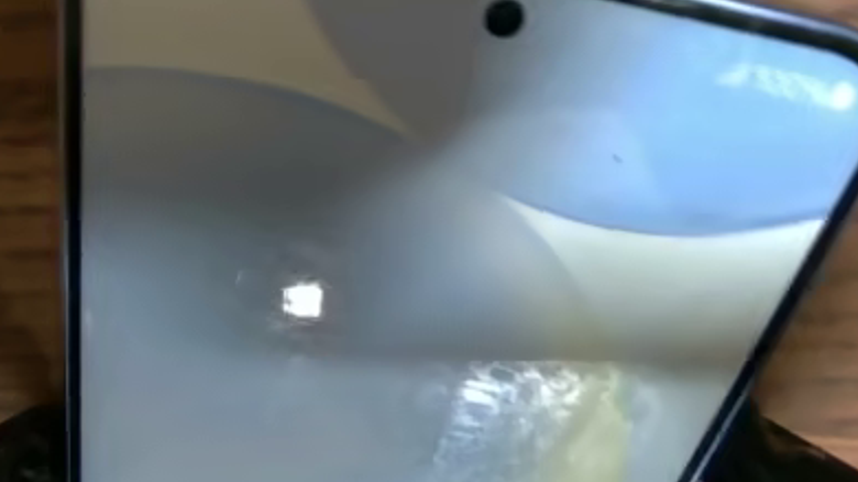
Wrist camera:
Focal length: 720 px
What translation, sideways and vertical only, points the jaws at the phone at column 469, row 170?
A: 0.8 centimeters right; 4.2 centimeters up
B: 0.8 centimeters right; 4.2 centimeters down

A

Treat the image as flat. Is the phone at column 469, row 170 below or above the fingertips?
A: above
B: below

A

